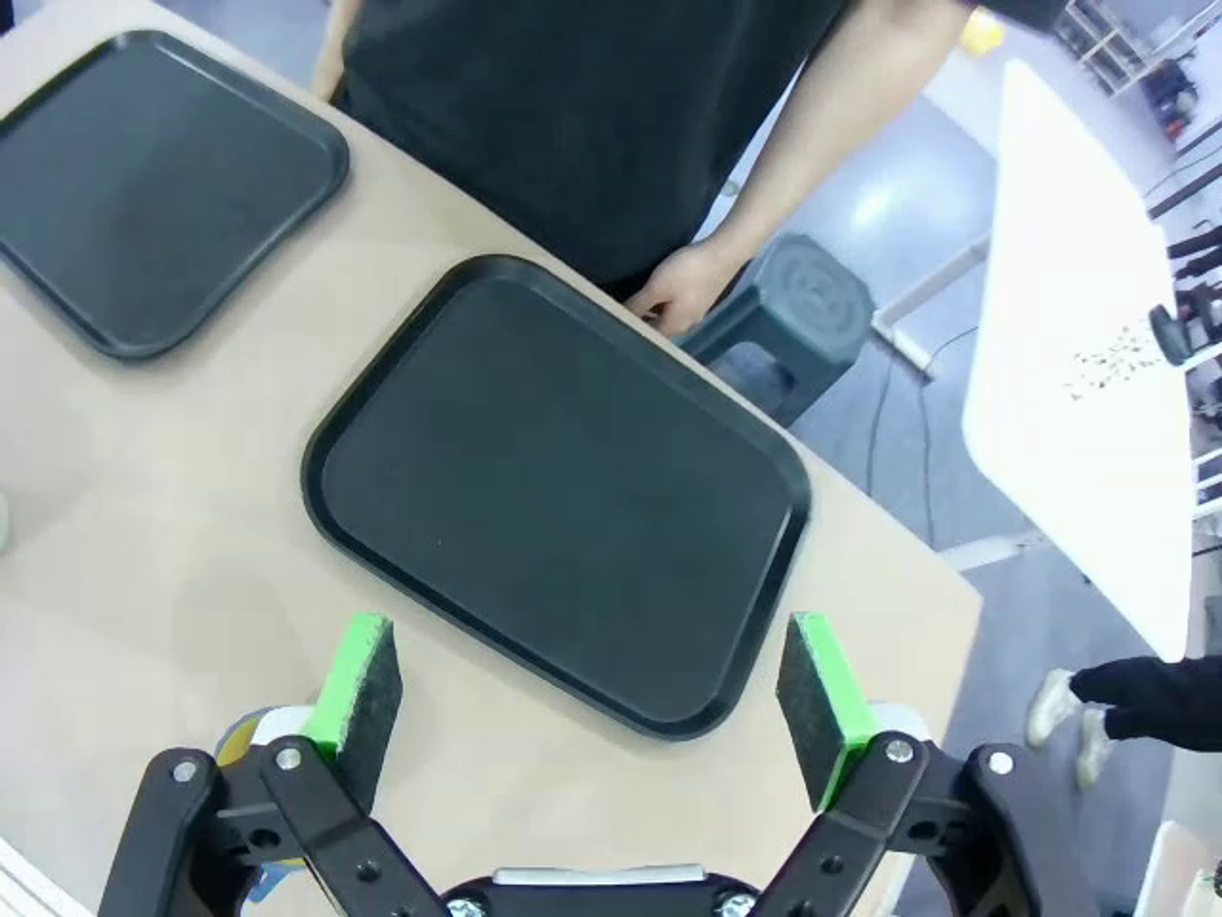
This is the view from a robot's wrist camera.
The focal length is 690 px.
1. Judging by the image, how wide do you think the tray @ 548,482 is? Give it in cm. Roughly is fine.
Best guess: 35 cm.
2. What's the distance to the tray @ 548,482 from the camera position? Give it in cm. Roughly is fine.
Looks like 48 cm.
